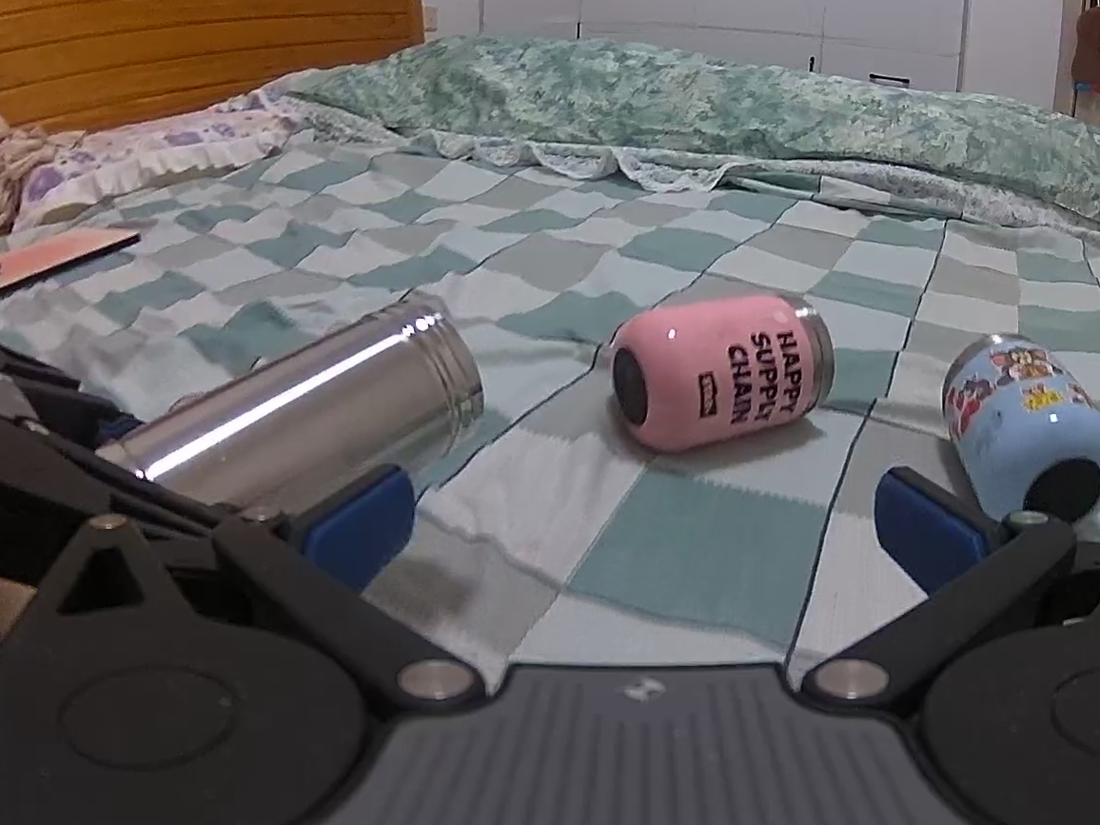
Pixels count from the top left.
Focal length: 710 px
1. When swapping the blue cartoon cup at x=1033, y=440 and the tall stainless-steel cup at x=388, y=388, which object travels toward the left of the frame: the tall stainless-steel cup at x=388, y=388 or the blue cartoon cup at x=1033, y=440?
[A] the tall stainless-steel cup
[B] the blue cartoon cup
[B] the blue cartoon cup
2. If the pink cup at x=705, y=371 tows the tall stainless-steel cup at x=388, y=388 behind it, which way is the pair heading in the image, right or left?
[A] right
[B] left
[A] right
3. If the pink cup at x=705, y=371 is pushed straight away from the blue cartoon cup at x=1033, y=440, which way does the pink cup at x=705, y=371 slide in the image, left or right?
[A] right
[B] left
[B] left
